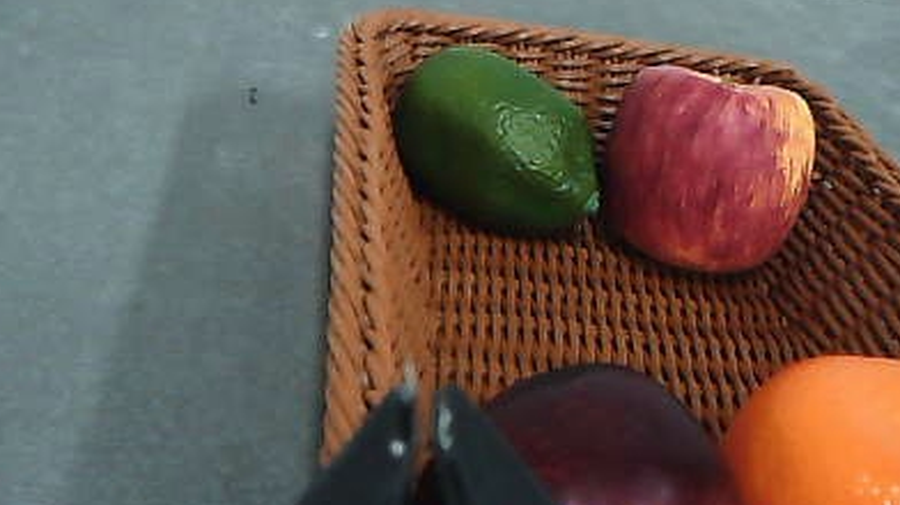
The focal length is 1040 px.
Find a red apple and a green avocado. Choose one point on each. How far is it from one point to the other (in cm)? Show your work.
Red apple: pixel (712, 166), depth: about 34.3 cm
Green avocado: pixel (497, 141), depth: about 35.7 cm
Offset across the image: about 7.1 cm
Depth offset = 35.7 - 34.3 = 1.4 cm
Straight-line distance = sqrt(offset across the image^2 + depth offset^2) = sqrt(7.1^2 + 1.4^2) = 7.2 cm
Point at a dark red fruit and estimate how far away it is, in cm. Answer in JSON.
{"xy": [625, 474], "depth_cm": 20.8}
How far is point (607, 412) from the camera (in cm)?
22.0
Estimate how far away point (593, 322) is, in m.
0.347
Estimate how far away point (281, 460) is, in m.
0.286
